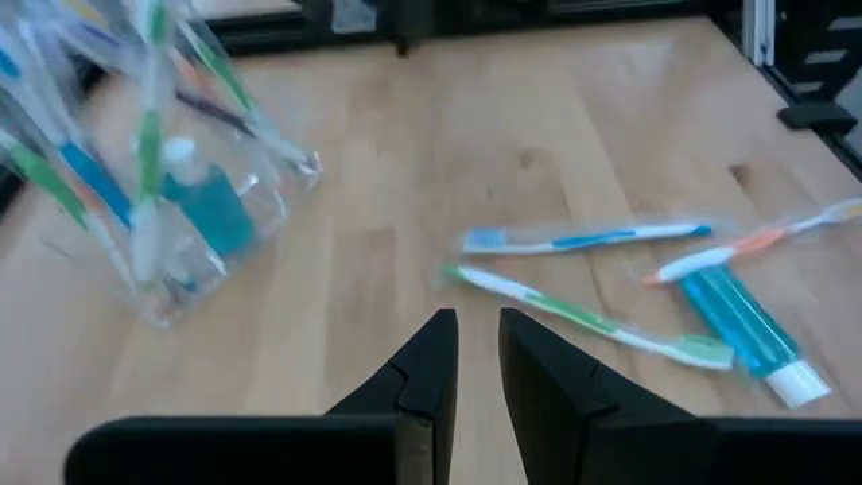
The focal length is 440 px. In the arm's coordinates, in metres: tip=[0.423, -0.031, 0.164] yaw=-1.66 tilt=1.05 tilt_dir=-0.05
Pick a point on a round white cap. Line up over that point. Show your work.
Round white cap: pixel (795, 381)
Where the gripper would land: (472, 478)
Error right in the picture ≈ 0.179 m
Error up in the picture ≈ 0.040 m
Picture right, in the arm's axes = (cos(yaw), sin(yaw)) = (cos(-1.66), sin(-1.66)) = (-0.089, -0.996)
Picture up, in the arm's axes = (-sin(yaw), cos(yaw)) = (0.996, -0.089)
Move = error right × picture right + error up × picture up = 0.179 × (-0.089, -0.996) + 0.040 × (0.996, -0.089) = (0.024, -0.182) m
New position = tip + move = (0.423, -0.031) + (0.024, -0.182) = (0.447, -0.213) m
Distance to move = √(0.024² + (-0.182)²) = 0.184 m
Lined up to begin with (within 0.02 m)? 0.184 ≥ 0.02, so no
